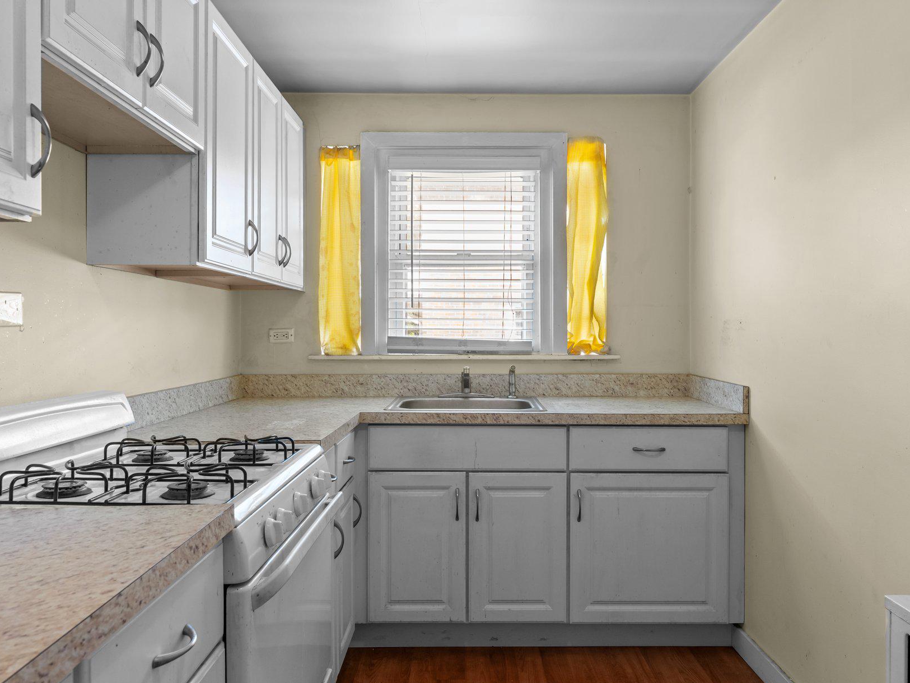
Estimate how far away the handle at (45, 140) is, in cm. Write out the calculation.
Endpoints: (35, 104), (35, 177)
Real size ≈ 12.1 cm
Apparent size = 177 − 104 = 73 px
Focal length ≈ 700 px
Depth = focal length × real size ÷ apparent size = 700 × 12.1 ÷ 73 = 116.0 cm
